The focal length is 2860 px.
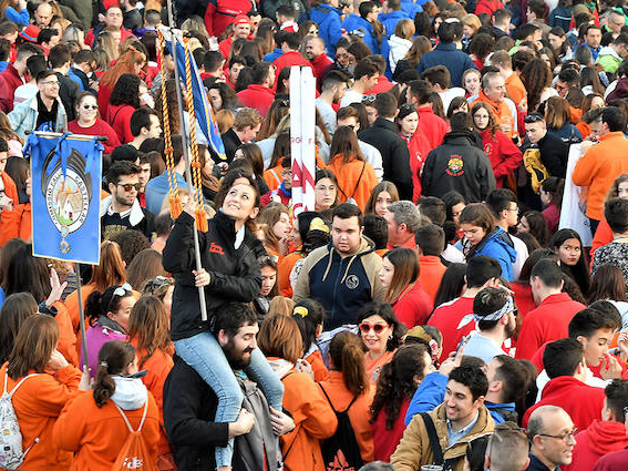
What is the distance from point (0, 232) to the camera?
19.8 metres

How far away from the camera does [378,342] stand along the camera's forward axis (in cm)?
1518

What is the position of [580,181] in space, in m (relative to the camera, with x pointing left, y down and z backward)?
(-2.08, -0.42, -22.32)

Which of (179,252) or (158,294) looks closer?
(179,252)

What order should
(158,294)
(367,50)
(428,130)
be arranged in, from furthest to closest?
(367,50)
(428,130)
(158,294)

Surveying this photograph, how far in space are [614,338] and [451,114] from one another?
7.95m

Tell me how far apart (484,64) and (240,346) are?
1625 centimetres

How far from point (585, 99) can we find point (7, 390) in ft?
38.8

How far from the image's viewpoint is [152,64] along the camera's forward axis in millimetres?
28817

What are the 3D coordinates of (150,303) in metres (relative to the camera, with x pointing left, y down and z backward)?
(0.85, 0.35, -14.78)

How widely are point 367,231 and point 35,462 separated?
4.40 metres

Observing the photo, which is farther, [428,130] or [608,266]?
[428,130]

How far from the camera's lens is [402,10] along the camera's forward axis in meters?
36.0

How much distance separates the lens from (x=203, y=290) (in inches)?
525

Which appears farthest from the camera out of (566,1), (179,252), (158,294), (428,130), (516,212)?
(566,1)

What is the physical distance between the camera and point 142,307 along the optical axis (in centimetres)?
1478

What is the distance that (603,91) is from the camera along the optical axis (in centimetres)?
2711

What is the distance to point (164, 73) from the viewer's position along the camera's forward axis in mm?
14605

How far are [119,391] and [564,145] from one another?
419 inches

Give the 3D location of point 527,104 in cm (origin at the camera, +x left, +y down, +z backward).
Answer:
(-204, -125, -2737)

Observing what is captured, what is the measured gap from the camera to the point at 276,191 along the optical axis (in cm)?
2144

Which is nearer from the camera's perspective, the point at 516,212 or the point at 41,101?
the point at 516,212

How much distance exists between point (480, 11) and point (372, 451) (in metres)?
24.4
